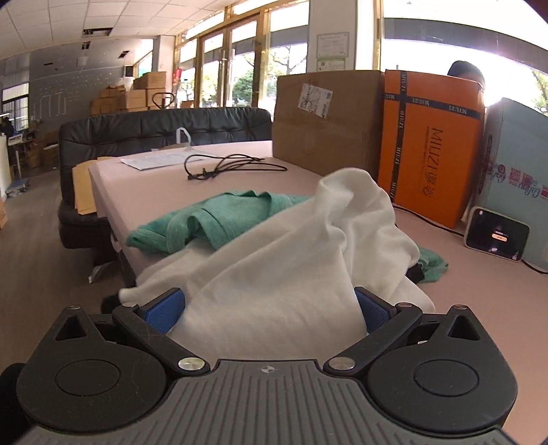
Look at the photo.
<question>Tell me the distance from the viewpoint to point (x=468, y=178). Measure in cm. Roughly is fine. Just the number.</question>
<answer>35</answer>
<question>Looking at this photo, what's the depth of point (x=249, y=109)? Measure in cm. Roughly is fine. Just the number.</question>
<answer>207</answer>
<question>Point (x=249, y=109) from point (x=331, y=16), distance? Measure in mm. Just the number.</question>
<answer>1122</answer>
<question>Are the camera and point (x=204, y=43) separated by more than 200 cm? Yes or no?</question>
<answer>yes</answer>
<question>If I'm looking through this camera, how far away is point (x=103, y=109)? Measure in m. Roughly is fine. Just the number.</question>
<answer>3.62</answer>
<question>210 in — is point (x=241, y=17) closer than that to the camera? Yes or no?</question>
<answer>yes</answer>
